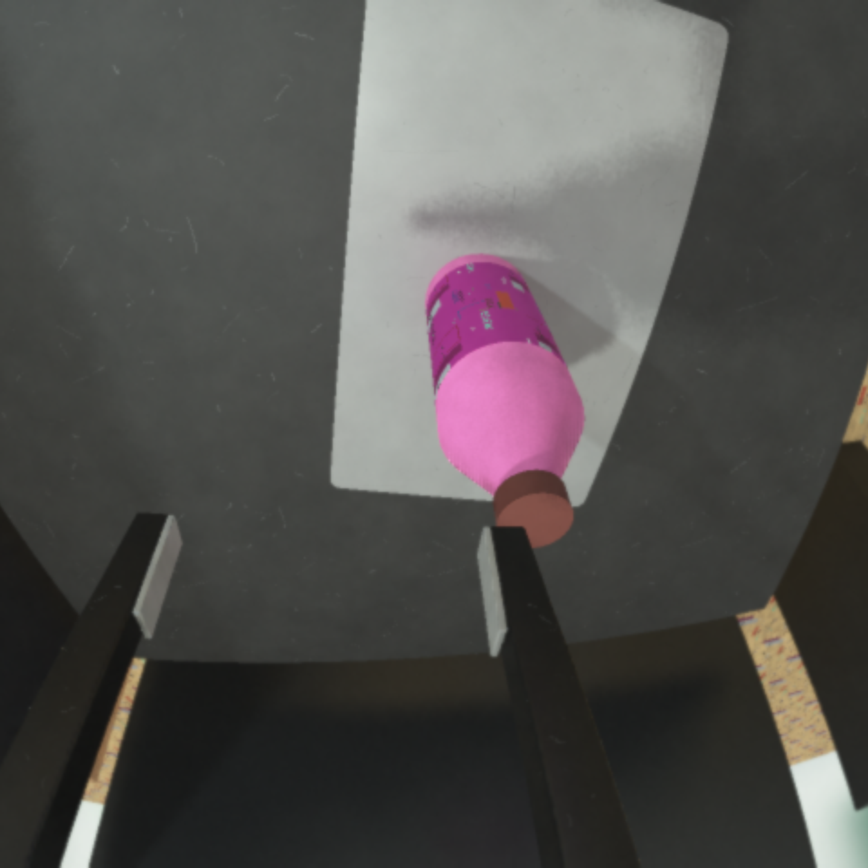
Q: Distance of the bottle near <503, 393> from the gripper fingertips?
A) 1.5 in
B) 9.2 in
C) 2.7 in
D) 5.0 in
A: D)
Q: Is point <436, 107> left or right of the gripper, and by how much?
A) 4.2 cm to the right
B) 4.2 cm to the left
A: A)
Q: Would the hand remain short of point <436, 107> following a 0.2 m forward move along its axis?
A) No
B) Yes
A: B)
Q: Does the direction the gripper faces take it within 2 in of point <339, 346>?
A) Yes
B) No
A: B)
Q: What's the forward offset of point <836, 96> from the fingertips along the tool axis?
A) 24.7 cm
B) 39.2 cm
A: A)
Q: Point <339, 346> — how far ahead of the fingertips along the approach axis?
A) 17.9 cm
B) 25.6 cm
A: B)
